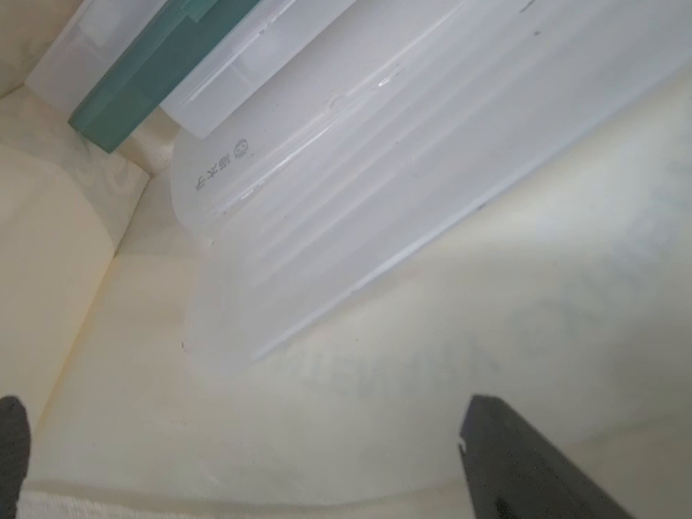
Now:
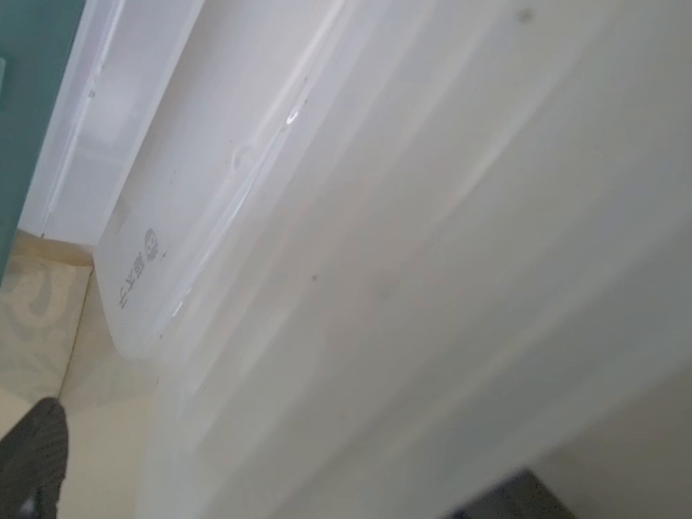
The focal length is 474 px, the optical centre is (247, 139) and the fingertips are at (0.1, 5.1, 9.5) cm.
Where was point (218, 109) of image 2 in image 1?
[328, 76]
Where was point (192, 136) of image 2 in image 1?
[301, 89]
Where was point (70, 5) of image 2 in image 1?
out of view
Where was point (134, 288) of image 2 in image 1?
[214, 176]
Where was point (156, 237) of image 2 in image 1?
[247, 144]
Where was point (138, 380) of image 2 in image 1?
[185, 248]
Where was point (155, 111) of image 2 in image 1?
[284, 63]
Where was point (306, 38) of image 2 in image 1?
[406, 51]
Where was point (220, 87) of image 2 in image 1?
[334, 63]
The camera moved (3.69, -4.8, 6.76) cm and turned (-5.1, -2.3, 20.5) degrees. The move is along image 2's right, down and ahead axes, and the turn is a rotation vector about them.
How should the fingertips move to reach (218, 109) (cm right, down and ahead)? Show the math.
In image 1: (328, 76)
Lens distortion: small
Corrected for the turn = (328, 76) rotated by (5.1, 2.3, -20.5) degrees = (313, 4)
Parallax in y = 4 - 109 = -105 px
Pixels from centre = 4 - 139 = -135 px
Depth = (focal length * move down - pixels from centre * move ahead) / parallax = (474 * (-4.8) - (-135) * 6.76) / (-105) = (-2275.2 - (-912.6)) / (-105) = -1362.6 / (-105) = 13.0 cm
Right of the camera = (x - centre x) * depth / focal length = (218 - 247) * 13.0 / 474 = -0.8 cm
Down from the camera = (y - centre y) * depth / focal length = (109 - 139) * 13.0 / 474 = -0.8 cm
Offset = (right, down, depth) - fingertips = (-0.8, -0.8, 13.0) - (0.1, 5.1, 9.5) = (-0.9, -5.9, 3.5) cm
Would closing now pinch that exact spot? no
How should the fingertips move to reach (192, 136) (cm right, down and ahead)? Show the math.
In image 1: (301, 89)
Lens distortion: small
Corrected for the turn = (301, 89) rotated by (5.1, 2.3, -20.5) degrees = (292, 27)
Parallax in y = 27 - 136 = -109 px
Pixels from centre = 27 - 139 = -112 px
Depth = (focal length * move down - pixels from centre * move ahead) / parallax = (474 * (-4.8) - (-112) * 6.76) / (-109) = (-2275.2 - (-757.12)) / (-109) = -1518.08 / (-109) = 13.9 cm
Right of the camera = (x - centre x) * depth / focal length = (192 - 247) * 13.9 / 474 = -1.6 cm
Down from the camera = (y - centre y) * depth / focal length = (136 - 139) * 13.9 / 474 = -0.1 cm
Offset = (right, down, depth) - fingertips = (-1.6, -0.1, 13.9) - (0.1, 5.1, 9.5) = (-1.7, -5.2, 4.4) cm
Would closing now pinch that exact spot? no
